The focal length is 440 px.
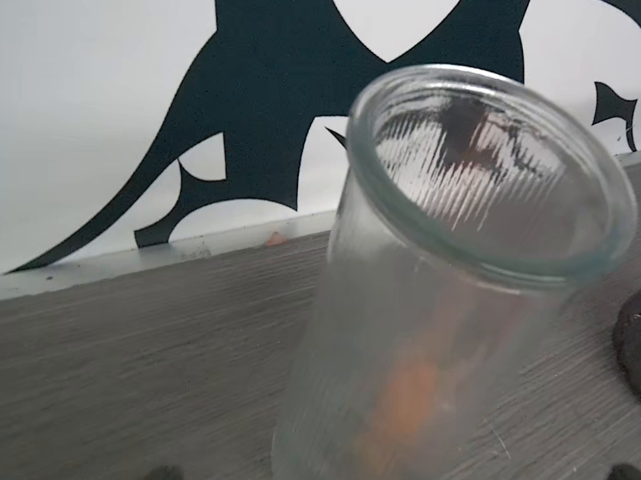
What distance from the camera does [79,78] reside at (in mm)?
258

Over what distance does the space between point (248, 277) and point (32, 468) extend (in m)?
0.143

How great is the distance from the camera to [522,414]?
265 mm

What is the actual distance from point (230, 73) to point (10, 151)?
0.126m

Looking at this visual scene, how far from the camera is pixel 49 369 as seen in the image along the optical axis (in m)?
0.264

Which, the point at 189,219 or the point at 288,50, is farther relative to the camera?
the point at 189,219

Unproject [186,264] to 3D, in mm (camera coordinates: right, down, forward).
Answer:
(-88, 15, 316)

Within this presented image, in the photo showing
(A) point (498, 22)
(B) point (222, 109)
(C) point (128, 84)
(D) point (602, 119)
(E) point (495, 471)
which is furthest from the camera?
(D) point (602, 119)

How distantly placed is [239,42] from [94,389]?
0.200 meters

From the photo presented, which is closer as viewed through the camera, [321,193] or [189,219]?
[189,219]

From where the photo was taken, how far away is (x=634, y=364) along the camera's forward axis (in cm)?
27.5

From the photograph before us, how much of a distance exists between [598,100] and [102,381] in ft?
1.622

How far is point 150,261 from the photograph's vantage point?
32.5cm

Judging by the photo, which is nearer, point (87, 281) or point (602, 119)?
point (87, 281)

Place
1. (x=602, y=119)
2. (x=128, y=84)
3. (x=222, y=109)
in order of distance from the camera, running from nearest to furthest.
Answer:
(x=128, y=84) → (x=222, y=109) → (x=602, y=119)

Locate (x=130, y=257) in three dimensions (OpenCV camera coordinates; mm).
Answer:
(-128, 11, 329)

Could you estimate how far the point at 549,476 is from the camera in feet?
0.795

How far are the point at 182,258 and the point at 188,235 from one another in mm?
28

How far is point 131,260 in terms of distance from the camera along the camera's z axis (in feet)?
1.074

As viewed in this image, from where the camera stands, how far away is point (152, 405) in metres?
0.254

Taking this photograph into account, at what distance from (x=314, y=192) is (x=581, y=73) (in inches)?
11.10

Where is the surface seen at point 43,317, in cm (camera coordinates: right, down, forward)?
(-15.8, 4.2, 28.3)

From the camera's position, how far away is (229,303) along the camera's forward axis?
0.986ft
